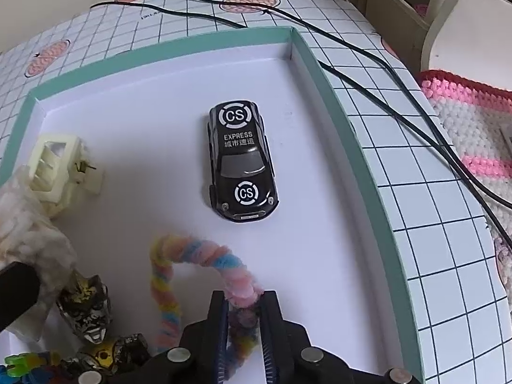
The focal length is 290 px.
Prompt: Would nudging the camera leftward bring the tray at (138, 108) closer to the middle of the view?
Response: Yes.

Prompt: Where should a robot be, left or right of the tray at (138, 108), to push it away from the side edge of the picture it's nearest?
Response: Left.

